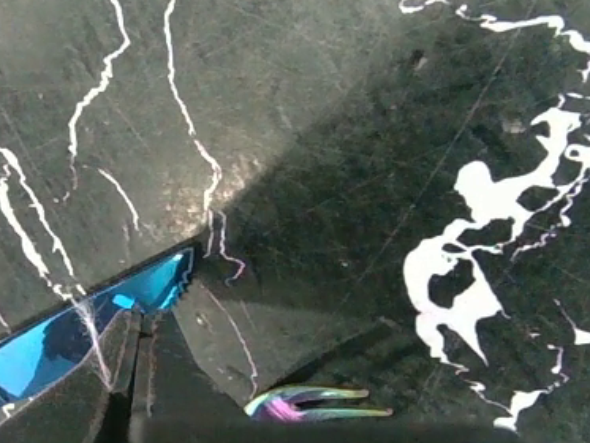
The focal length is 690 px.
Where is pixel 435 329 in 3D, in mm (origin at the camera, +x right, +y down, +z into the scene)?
(26, 21, 135)

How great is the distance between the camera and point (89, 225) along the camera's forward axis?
157 mm

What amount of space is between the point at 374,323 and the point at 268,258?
0.025 m

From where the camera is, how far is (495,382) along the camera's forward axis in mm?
136

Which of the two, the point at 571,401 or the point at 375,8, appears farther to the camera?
the point at 571,401

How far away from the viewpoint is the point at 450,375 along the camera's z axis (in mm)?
139

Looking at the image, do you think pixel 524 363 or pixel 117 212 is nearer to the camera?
pixel 524 363

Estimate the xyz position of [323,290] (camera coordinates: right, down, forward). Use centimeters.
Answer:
(0.5, 1.4, 14.0)

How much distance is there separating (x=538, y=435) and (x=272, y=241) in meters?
0.062

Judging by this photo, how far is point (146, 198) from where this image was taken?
0.146m

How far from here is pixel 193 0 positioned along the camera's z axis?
0.392 ft

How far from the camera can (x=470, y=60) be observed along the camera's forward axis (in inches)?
4.28

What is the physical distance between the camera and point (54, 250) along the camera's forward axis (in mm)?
166

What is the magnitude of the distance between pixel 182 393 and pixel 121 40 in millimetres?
71

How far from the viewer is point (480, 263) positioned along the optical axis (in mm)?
125

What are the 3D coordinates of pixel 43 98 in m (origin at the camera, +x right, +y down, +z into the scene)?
(-0.055, -0.027, 0.143)

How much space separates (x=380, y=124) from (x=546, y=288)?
0.039m

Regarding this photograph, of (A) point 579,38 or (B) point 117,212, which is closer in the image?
(A) point 579,38

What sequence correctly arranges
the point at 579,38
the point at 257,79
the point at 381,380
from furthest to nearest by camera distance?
1. the point at 381,380
2. the point at 257,79
3. the point at 579,38

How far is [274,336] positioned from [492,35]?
77 millimetres

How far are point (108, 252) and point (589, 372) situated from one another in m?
0.101

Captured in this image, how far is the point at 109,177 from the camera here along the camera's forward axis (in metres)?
0.147

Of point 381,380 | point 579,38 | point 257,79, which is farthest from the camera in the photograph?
point 381,380
